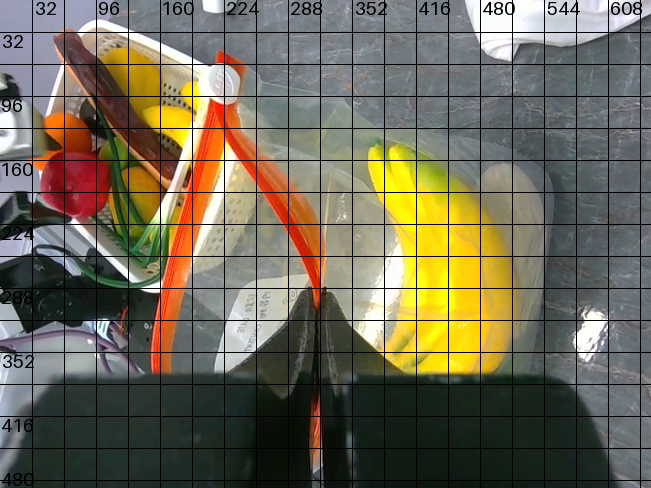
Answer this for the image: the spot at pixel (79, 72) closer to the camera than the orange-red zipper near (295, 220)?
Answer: no
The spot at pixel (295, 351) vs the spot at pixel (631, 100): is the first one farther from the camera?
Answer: no
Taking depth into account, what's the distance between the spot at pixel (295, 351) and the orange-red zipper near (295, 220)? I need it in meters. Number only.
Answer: 0.07
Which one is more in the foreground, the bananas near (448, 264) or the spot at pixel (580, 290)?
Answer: bananas near (448, 264)
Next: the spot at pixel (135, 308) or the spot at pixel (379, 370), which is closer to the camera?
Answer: spot at pixel (379, 370)
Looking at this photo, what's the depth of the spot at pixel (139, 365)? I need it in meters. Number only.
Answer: 0.55
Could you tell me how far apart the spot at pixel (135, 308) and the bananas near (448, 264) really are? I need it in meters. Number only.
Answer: 0.46
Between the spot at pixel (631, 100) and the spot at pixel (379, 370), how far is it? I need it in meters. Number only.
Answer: 0.32
